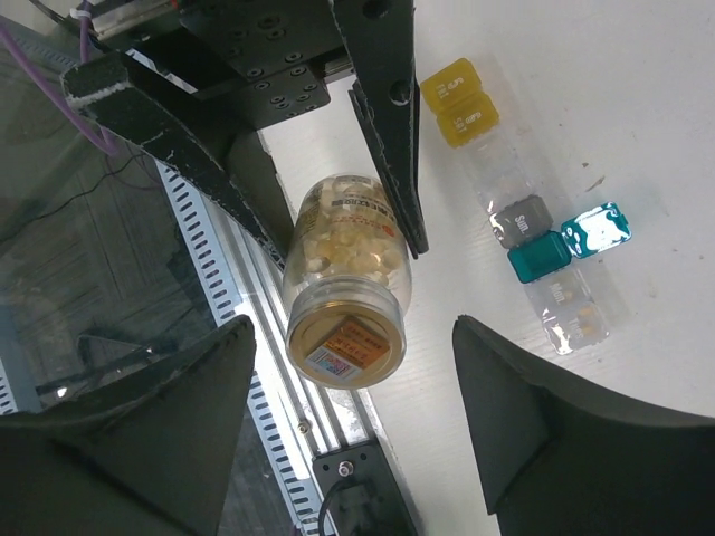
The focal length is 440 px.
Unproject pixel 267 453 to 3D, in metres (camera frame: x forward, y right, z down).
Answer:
(0.426, -0.090, 0.180)

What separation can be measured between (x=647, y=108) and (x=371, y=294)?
0.289 m

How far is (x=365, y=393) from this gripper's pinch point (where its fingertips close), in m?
0.257

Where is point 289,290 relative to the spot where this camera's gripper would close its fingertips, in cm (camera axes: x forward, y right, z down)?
(1.1, -2.4, -1.0)

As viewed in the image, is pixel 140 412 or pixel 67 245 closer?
pixel 140 412

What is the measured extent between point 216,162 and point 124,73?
0.042 m

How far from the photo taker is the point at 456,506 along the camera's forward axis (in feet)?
1.195

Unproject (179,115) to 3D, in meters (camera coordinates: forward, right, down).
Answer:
(0.136, -0.056, -0.049)

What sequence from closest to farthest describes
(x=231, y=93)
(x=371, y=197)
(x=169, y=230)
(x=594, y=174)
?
(x=231, y=93)
(x=371, y=197)
(x=594, y=174)
(x=169, y=230)

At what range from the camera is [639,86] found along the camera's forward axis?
0.306m

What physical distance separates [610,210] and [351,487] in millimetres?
318

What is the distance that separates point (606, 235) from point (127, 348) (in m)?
1.587

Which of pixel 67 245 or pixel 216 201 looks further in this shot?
pixel 67 245

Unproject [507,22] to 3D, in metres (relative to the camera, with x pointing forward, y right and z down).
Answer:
(0.332, 0.115, -0.192)

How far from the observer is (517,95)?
1.091 feet

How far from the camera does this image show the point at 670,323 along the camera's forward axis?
12.07 inches

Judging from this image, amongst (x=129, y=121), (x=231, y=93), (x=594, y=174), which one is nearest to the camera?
(x=129, y=121)

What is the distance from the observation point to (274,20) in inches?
4.95

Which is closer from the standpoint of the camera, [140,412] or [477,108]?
[140,412]

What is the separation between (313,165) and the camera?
39.1 centimetres

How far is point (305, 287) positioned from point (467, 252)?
0.229 metres

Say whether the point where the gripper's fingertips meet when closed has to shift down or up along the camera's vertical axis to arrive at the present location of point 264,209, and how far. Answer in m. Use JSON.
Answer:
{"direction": "up", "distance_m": 0.043}

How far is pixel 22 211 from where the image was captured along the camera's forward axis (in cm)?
165.4

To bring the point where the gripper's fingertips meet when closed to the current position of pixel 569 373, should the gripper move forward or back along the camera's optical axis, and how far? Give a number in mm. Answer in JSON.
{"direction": "back", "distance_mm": 56}

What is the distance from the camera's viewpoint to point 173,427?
0.263 feet

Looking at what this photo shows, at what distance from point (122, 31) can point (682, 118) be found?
343 mm

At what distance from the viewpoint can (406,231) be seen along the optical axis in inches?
7.19
